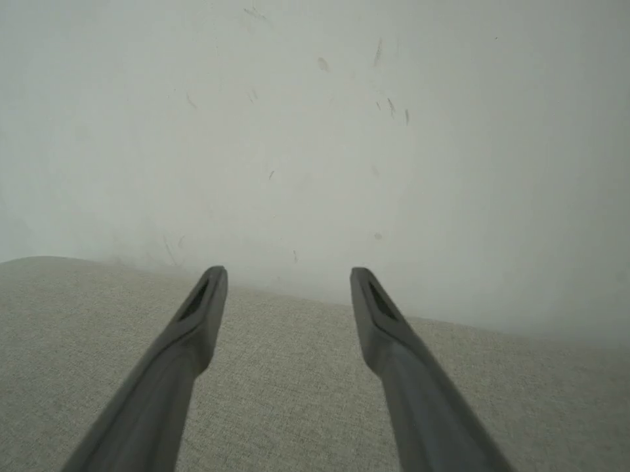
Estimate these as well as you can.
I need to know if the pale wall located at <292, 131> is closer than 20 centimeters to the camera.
No.
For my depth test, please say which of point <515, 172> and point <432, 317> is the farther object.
Point <432, 317>.
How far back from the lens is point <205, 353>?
8.2 centimeters.
